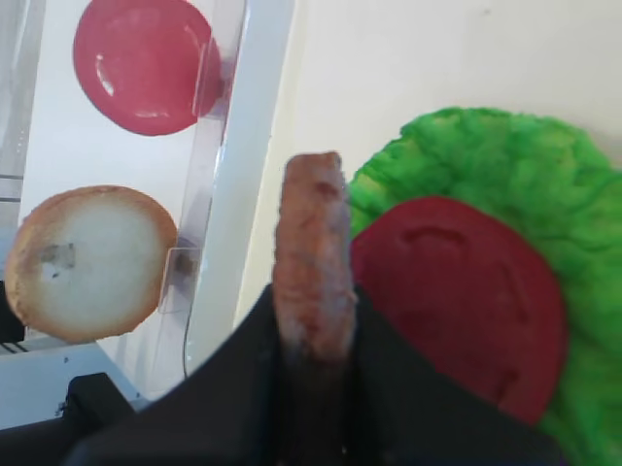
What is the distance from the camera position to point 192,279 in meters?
0.278

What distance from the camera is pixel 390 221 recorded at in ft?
0.535

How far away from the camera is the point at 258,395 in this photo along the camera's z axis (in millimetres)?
70

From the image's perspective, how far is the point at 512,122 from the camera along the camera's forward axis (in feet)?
0.472

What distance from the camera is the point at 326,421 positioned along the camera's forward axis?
83mm

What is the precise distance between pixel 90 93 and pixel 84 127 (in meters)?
0.261

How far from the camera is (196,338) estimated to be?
0.271 meters

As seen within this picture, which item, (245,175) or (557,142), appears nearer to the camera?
(557,142)

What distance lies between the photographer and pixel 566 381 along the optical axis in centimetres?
12.8

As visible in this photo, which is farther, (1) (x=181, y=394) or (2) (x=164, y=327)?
(2) (x=164, y=327)

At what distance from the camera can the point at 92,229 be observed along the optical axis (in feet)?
0.906

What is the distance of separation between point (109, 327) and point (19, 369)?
70.6 centimetres

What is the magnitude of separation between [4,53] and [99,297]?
3.715 m

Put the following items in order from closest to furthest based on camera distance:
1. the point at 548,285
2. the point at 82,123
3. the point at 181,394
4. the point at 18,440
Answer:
1. the point at 181,394
2. the point at 548,285
3. the point at 18,440
4. the point at 82,123

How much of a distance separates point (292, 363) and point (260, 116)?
197 millimetres

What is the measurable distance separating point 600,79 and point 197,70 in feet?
0.689

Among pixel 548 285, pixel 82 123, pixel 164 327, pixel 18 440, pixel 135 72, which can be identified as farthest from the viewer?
pixel 82 123

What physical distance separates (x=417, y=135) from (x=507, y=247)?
0.051 metres

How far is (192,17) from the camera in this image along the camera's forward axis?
10.85 inches

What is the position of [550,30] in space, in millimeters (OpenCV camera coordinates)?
(77, -61, 156)

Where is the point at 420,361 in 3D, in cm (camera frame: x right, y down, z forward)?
(1.8, 2.5, 8.2)

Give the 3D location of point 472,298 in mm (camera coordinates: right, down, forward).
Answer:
(47, 24, 141)

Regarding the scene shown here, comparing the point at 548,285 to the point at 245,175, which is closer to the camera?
the point at 548,285
